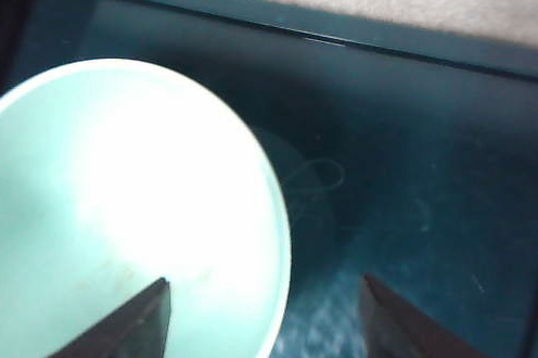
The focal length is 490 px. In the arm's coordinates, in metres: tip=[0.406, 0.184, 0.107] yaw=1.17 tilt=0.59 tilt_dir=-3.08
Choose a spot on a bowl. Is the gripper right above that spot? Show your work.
Bowl: pixel (107, 177)
Spot straight below the gripper: (279, 289)
Offset right in the image ≈ -0.082 m
Offset up in the image ≈ 0.039 m
Image right, in the arm's axes = (cos(yaw), sin(yaw)) = (cos(1.17), sin(1.17)) = (0.390, 0.921)
Image up, in the arm's axes = (-sin(yaw), cos(yaw)) = (-0.921, 0.390)
Move = offset right × image right + offset up × image up = -0.082 × (0.390, 0.921) + 0.039 × (-0.921, 0.390) = (-0.068, -0.060) m
New position = tip + move = (0.406, 0.184) + (-0.068, -0.060) = (0.338, 0.124) m
Length of the move = √((-0.068)² + (-0.060)²) = 0.091 m
Lined up (within 0.02 m)? 0.091 ≥ 0.02, so no
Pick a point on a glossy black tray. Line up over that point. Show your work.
Glossy black tray: pixel (433, 155)
Spot straight below the gripper: (279, 289)
Offset right in the image ≈ 0.045 m
Offset up in the image ≈ 0.046 m
Image right, in the arm's axes = (cos(yaw), sin(yaw)) = (cos(1.17), sin(1.17)) = (0.390, 0.921)
Image up, in the arm's axes = (-sin(yaw), cos(yaw)) = (-0.921, 0.390)
Move = offset right × image right + offset up × image up = 0.045 × (0.390, 0.921) + 0.046 × (-0.921, 0.390) = (-0.025, 0.059) m
New position = tip + move = (0.406, 0.184) + (-0.025, 0.059) = (0.381, 0.243) m
Length of the move = √((-0.025)² + 0.059²) = 0.064 m
Already lined up (within 0.02 m)? 0.064 ≥ 0.02, so no
